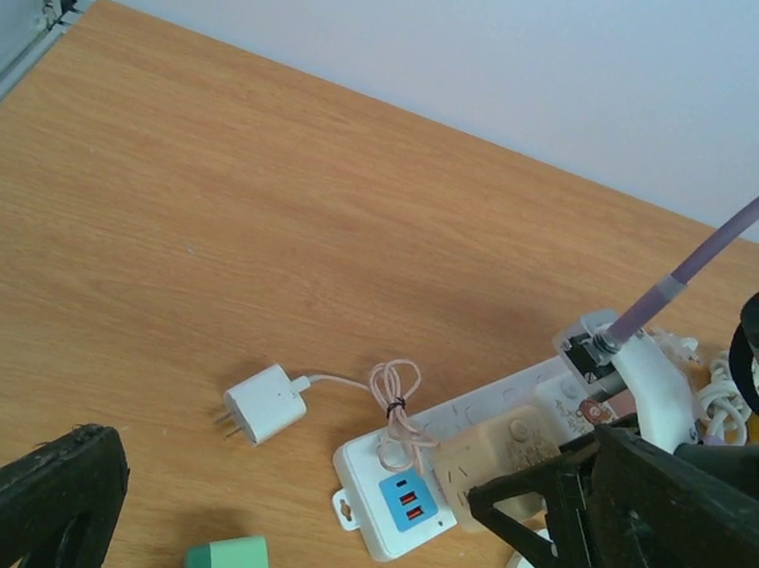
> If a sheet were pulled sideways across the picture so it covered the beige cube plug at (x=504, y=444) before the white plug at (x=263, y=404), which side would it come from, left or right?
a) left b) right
b) right
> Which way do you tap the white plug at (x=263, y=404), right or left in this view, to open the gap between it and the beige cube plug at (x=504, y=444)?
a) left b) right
a) left
